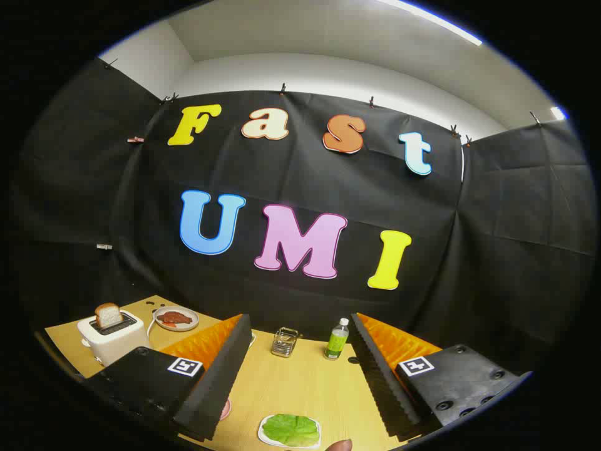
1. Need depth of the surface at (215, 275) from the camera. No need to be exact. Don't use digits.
Eighty-four centimetres.
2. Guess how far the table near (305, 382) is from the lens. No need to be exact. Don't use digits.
Forty-five centimetres.
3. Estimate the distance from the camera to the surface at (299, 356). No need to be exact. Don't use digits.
Sixty centimetres.
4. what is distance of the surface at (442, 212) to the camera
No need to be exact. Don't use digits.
Eighty-five centimetres.
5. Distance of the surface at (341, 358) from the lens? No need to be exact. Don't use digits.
Sixty centimetres.
